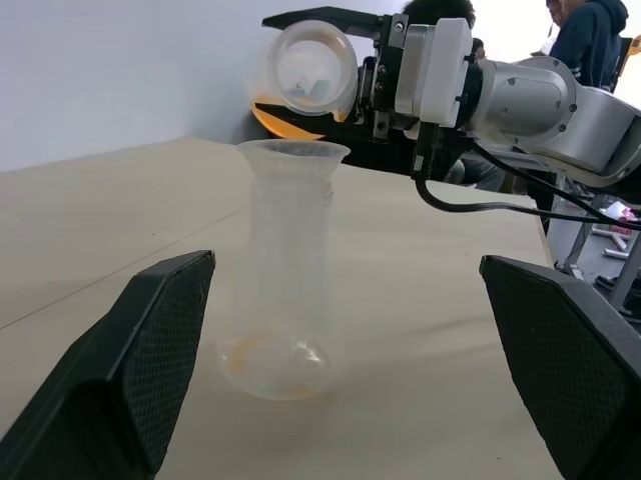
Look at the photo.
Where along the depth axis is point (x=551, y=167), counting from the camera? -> About 0.293 meters.
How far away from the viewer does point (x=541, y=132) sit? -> About 0.264 meters.
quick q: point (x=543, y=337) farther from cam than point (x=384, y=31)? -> Nope.
